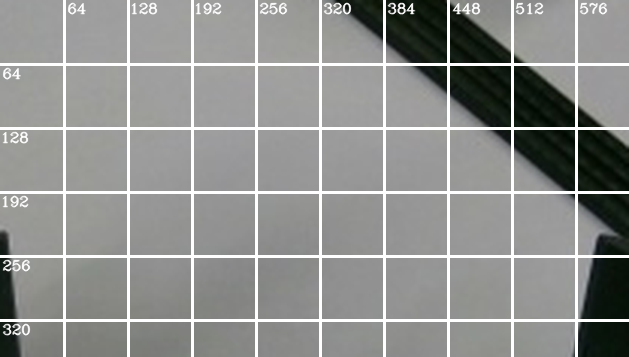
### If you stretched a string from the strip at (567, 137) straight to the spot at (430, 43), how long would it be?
The vector from the strip at (567, 137) to the spot at (430, 43) has a length of 4.6 centimeters.

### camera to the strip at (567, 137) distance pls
The z-distance from the camera to the strip at (567, 137) is 18.9 centimeters.

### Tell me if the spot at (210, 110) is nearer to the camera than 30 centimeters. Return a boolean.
true

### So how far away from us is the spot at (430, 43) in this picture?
The spot at (430, 43) lies at roughly 19.9 centimeters from the camera.

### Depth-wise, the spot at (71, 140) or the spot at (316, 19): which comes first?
The spot at (71, 140) and the spot at (316, 19) differ in depth, and the closer of them is the spot at (71, 140).

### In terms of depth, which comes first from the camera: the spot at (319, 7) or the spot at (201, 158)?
The spot at (319, 7) and the spot at (201, 158) differ in depth, and the closer of them is the spot at (201, 158).

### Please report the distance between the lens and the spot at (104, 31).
The spot at (104, 31) sits 18.8 centimeters from the camera.

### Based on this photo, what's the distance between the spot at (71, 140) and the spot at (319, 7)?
Going straight from the spot at (71, 140) to the spot at (319, 7) covers 8.7 centimeters.

